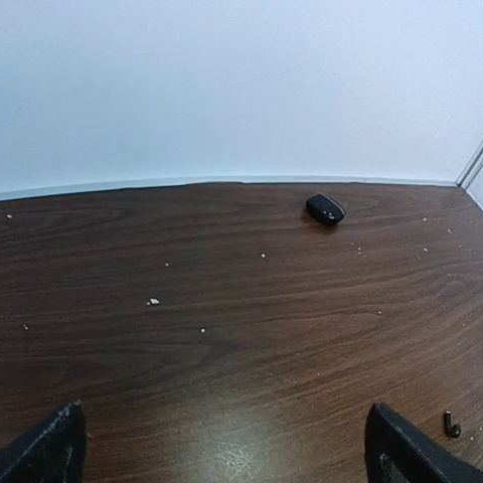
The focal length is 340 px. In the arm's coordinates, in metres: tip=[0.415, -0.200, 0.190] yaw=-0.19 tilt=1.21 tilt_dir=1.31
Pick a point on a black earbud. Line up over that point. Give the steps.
Black earbud: pixel (453, 430)
Where the gripper would land: (182, 480)
Gap right in the image ≈ 0.281 m
Gap up in the image ≈ 0.027 m
Image right, in the arm's axes = (cos(yaw), sin(yaw)) = (cos(-0.19), sin(-0.19)) = (0.982, -0.189)
Image up, in the arm's axes = (-sin(yaw), cos(yaw)) = (0.189, 0.982)
Move = gap right · image right + gap up · image up = 0.281 · (0.982, -0.189) + 0.027 · (0.189, 0.982) = (0.281, -0.027) m
Target = tip + move = (0.415, -0.200) + (0.281, -0.027) = (0.696, -0.227) m
Distance to move = √(0.281² + (-0.027)²) = 0.282 m
Lined up before moving (within 0.02 m)? 0.282 ≥ 0.02, so no
